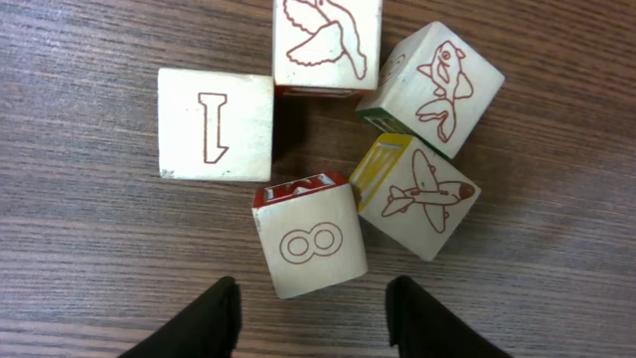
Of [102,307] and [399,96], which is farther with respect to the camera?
[102,307]

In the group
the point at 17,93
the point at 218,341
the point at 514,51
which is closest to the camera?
the point at 218,341

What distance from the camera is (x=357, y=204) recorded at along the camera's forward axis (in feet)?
0.34

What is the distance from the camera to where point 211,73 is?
0.280 ft

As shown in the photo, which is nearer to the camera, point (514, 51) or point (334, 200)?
point (334, 200)

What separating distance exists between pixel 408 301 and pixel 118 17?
12.5cm

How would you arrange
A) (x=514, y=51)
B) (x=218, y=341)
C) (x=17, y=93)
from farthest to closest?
(x=514, y=51) > (x=17, y=93) > (x=218, y=341)

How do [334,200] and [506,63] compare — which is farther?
[506,63]

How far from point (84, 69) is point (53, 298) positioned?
0.272 ft

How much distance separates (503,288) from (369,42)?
5.03 inches

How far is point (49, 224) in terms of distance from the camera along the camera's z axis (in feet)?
0.37

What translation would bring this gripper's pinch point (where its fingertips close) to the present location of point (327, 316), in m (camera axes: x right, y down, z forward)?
(0.004, 0.024, 0.040)

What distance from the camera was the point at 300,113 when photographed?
12.0cm

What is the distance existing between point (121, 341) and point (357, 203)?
4.14 inches

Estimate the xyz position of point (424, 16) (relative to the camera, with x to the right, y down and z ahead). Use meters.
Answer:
(0.040, -0.062, 0.122)

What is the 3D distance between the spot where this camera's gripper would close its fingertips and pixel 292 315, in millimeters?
45

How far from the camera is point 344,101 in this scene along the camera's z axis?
122mm

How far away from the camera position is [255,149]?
0.09 m

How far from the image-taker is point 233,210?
122 mm

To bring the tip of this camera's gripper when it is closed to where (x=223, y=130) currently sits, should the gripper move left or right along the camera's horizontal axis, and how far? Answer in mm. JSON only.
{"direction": "left", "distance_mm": 25}

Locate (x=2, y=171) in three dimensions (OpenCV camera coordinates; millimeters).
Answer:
(-106, -3, 107)

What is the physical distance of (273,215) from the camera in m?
0.09

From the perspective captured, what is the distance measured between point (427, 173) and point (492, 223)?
0.06m

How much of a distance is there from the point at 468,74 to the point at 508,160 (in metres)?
0.06

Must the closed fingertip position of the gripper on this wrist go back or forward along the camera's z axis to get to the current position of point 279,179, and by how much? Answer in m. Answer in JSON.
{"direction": "forward", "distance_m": 0.027}

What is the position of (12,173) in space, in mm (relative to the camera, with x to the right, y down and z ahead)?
(-103, -2, 107)

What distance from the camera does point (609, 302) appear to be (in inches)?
6.30
